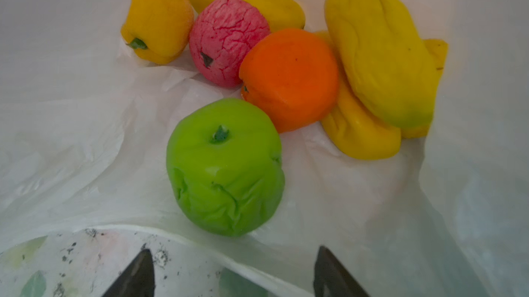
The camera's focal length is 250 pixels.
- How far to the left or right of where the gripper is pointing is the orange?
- Right: 3.9 centimetres.
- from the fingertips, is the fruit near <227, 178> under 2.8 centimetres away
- Nope.
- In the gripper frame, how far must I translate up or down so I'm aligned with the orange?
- Up: 4.2 centimetres.
